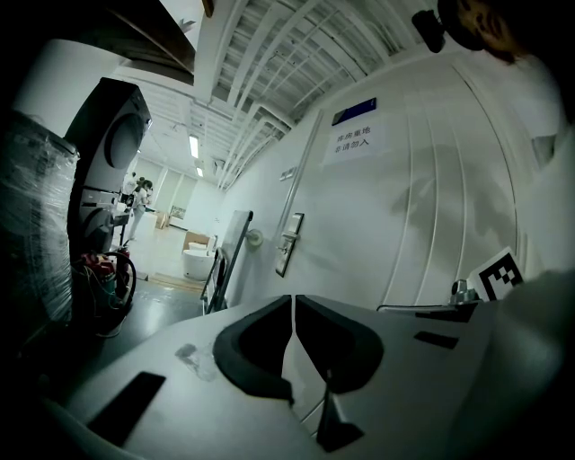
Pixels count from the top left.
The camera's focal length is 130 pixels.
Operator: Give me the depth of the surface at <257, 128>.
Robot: 148.7 cm.
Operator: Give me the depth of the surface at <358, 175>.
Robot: 47.2 cm.
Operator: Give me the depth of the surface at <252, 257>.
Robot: 108.5 cm.
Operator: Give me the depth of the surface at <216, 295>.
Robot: 86.7 cm.
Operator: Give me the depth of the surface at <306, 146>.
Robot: 85.2 cm.
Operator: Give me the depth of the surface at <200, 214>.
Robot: 519.1 cm.
